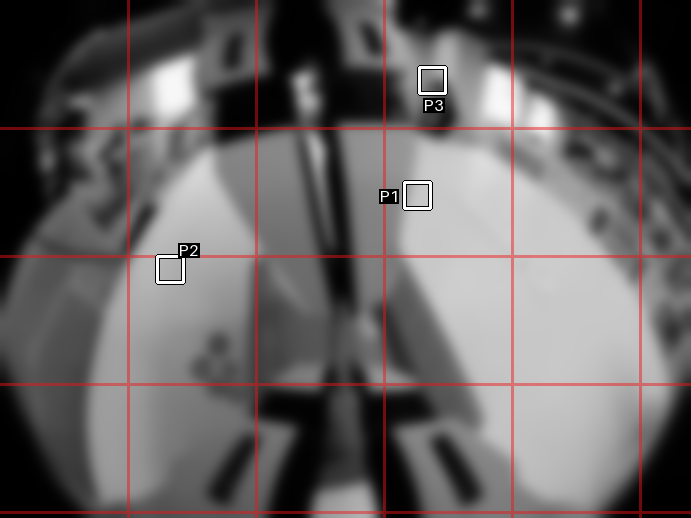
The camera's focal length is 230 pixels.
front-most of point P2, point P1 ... Point P2
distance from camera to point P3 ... 298 cm
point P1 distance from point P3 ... 440 cm
